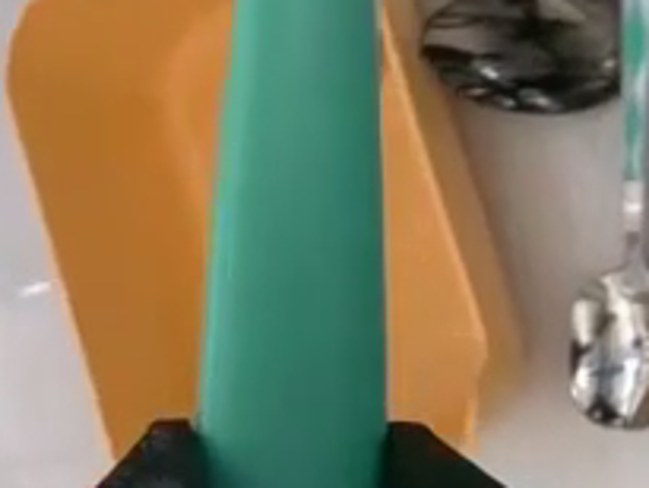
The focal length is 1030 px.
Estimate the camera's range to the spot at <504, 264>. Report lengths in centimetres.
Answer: 36
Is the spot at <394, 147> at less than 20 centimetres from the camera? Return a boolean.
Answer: false
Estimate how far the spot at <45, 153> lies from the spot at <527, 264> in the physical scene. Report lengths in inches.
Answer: 7
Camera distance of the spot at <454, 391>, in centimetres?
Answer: 37
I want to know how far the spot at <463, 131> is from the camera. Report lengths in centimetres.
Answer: 37
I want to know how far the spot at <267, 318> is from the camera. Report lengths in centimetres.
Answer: 10
